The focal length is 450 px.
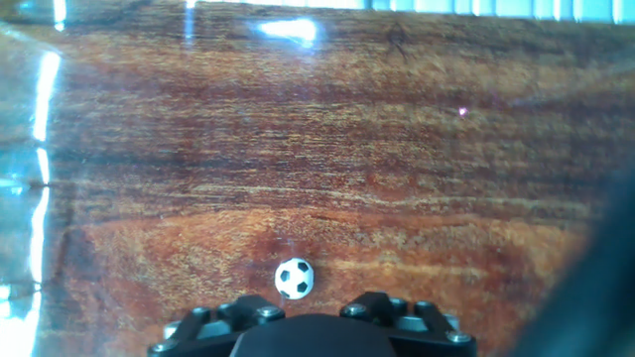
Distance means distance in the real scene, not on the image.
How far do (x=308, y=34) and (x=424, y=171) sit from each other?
17.2 centimetres

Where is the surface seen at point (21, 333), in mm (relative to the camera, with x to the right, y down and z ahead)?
(-279, 148, 417)

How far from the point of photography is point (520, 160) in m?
0.433

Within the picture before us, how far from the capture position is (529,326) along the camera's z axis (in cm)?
42.9

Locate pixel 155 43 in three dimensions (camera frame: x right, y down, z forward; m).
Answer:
(-0.156, -0.123, 0.424)

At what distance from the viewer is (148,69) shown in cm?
42.3

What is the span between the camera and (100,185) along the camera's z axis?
421 mm

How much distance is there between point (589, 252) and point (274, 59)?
0.354 metres

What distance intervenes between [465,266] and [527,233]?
6.7cm

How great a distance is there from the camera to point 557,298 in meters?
0.431

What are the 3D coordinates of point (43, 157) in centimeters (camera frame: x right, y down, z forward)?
(-25.9, -1.6, 42.0)

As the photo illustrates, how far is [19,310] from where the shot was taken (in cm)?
41.7

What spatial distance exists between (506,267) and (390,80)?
210mm

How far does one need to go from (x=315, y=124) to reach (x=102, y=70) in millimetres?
205

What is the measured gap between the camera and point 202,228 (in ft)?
1.388

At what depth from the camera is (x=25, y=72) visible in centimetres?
42.0

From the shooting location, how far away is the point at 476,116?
0.432 m
